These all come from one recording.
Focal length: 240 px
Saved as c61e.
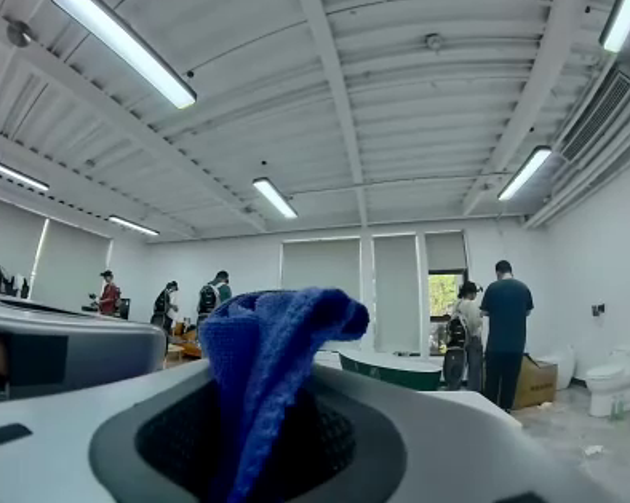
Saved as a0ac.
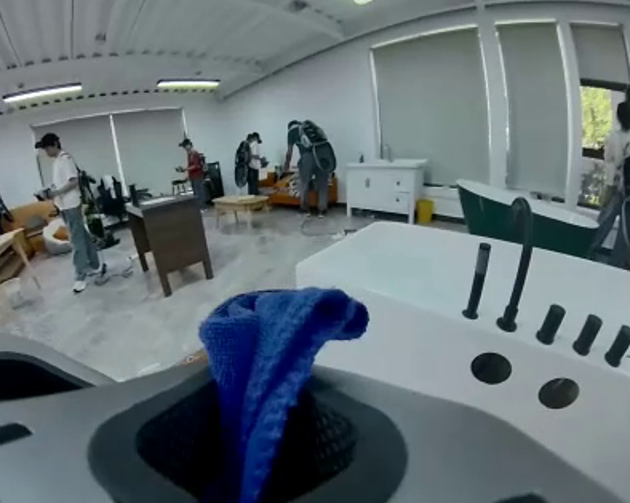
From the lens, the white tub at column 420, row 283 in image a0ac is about seventy-eight centimetres away.
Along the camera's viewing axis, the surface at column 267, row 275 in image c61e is four hundred sixty-three centimetres out.
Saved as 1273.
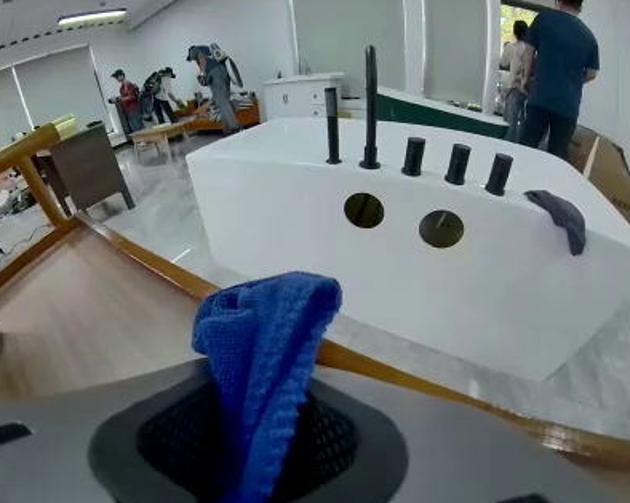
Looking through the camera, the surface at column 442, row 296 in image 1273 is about seventy-one centimetres away.
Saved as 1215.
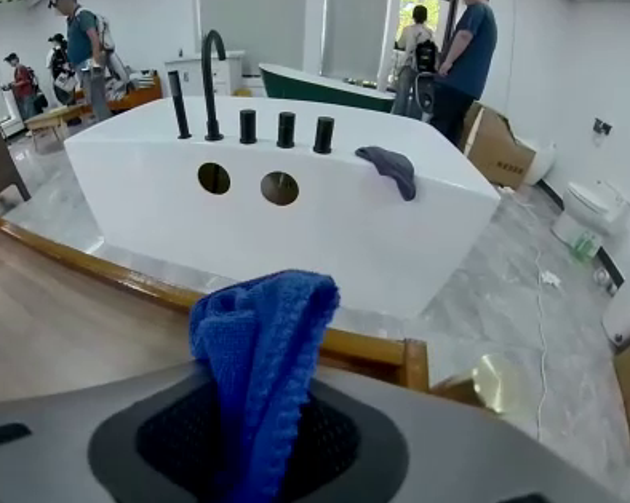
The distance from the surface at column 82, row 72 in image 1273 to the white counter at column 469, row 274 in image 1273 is six hundred thirty-three centimetres.
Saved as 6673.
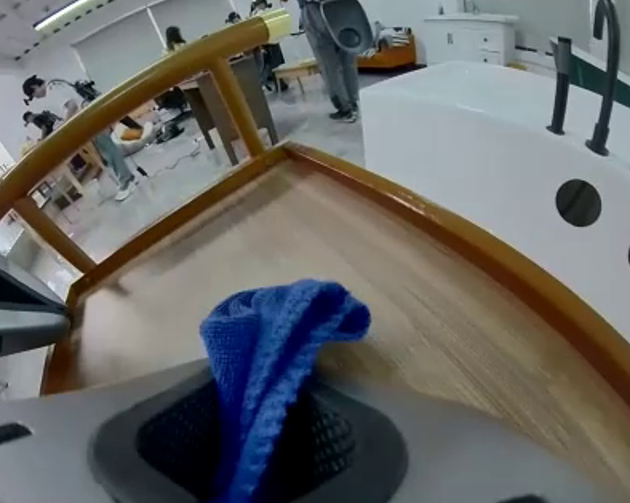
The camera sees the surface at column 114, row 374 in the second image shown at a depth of ninety-seven centimetres.
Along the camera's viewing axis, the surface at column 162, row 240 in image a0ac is one hundred fifty-seven centimetres out.
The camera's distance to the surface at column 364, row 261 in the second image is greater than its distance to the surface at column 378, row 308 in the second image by nineteen centimetres.
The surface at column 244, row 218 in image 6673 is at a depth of nineteen centimetres.
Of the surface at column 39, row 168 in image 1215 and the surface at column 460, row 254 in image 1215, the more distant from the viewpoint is the surface at column 39, row 168 in image 1215.
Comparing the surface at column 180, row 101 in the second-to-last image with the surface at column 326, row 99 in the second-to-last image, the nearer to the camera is the surface at column 180, row 101 in the second-to-last image.
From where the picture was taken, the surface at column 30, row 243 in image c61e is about two hundred seventy centimetres away.
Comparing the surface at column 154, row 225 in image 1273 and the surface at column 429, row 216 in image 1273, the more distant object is the surface at column 154, row 225 in image 1273.
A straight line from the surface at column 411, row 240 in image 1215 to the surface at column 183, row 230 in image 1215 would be seventy-seven centimetres long.
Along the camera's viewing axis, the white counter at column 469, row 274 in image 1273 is sixty-three centimetres out.
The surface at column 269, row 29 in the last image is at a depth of seventeen centimetres.
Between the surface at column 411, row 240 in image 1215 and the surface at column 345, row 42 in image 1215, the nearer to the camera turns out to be the surface at column 411, row 240 in image 1215.
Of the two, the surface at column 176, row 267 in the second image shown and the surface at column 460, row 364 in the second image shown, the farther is the surface at column 176, row 267 in the second image shown.
